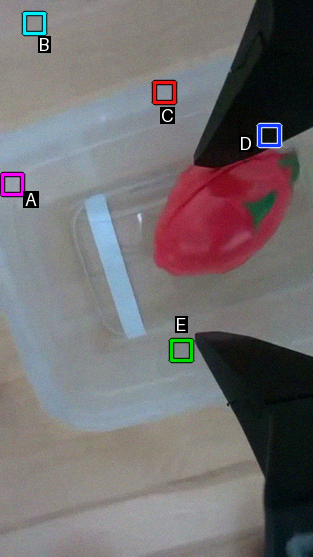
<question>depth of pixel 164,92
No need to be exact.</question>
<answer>146 mm</answer>
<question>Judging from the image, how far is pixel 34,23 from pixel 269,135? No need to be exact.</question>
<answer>141 mm</answer>
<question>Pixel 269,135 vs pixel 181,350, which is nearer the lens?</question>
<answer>pixel 269,135</answer>
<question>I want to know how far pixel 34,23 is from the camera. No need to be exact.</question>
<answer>142 mm</answer>
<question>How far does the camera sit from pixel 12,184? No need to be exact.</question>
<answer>153 mm</answer>
